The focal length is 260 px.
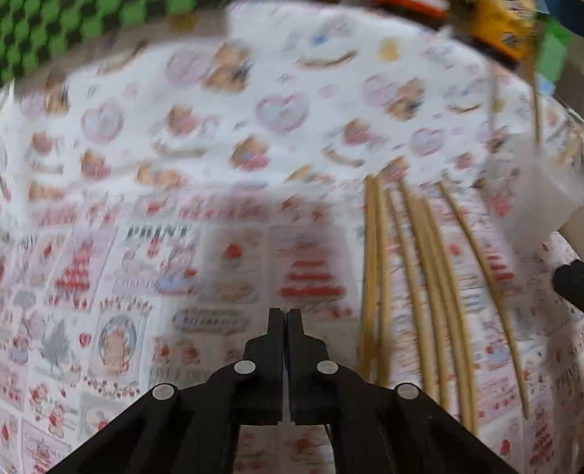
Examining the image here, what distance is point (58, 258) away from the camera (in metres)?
0.152

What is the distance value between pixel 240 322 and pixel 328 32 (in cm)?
18.5

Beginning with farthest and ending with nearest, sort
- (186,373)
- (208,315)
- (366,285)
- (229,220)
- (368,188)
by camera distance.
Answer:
(368,188) > (229,220) > (366,285) > (208,315) > (186,373)

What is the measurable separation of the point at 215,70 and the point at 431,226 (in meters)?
0.204

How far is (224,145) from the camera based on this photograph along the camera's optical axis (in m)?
0.186

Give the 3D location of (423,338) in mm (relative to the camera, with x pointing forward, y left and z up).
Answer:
(139, -83, -62)

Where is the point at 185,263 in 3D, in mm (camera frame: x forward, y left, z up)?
(163, 71, -17)

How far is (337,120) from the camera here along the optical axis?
181 millimetres

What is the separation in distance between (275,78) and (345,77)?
4.8cm

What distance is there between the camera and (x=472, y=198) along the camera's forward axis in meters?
0.240

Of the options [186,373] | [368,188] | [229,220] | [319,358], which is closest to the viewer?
[319,358]

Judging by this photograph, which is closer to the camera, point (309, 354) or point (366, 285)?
point (309, 354)

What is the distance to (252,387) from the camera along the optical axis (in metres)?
0.068

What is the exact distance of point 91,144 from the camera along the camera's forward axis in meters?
0.149

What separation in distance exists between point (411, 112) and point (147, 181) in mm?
226

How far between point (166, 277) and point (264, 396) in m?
0.118

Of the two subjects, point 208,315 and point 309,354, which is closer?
point 309,354

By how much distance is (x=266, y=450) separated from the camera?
3.78 inches

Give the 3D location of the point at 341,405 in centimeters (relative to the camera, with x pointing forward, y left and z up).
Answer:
(6.0, -1.4, -4.6)

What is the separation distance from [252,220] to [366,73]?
0.448 feet

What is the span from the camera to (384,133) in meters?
0.194

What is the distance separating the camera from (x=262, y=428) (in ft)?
0.341
